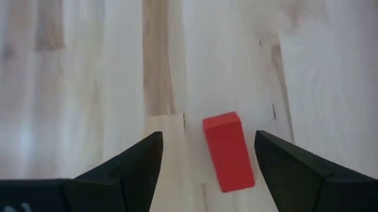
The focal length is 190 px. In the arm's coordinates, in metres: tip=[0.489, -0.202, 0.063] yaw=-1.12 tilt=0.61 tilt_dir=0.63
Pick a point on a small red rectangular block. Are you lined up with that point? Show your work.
Small red rectangular block: at (229, 151)
Spot straight below the gripper: (211, 143)
Gap right in the image: about 0.013 m
Gap up in the image: about -0.006 m
Image right, in the arm's axes = (cos(yaw), sin(yaw)) = (cos(-1.12), sin(-1.12)) = (0.436, -0.900)
Image up, in the arm's axes = (-sin(yaw), cos(yaw)) = (0.900, 0.436)
Move = gap right * image right + gap up * image up = 0.013 * (0.436, -0.900) + (-0.006) * (0.900, 0.436) = (0.000, -0.014) m
New position = tip + move = (0.489, -0.202) + (0.000, -0.014) = (0.489, -0.216) m
Distance to move = sqrt(0.000^2 + (-0.014)^2) = 0.014 m
Lined up (within 0.02 m)? 0.014 < 0.02, so yes
